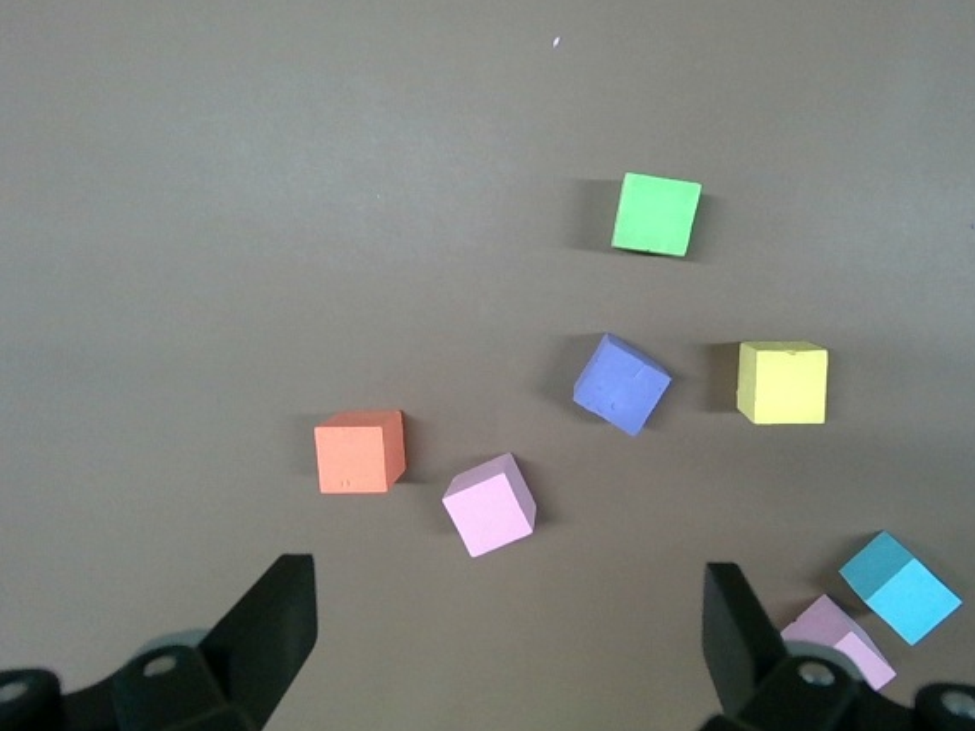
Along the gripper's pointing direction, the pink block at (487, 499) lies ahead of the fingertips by 15.7in.
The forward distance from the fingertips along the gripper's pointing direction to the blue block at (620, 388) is 15.4in.
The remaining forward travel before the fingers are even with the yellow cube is 15.2in.
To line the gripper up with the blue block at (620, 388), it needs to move 2.6in to the right.
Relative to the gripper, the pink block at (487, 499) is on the left.
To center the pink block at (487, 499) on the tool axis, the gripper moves 1.8in to the left and 4.2in down.
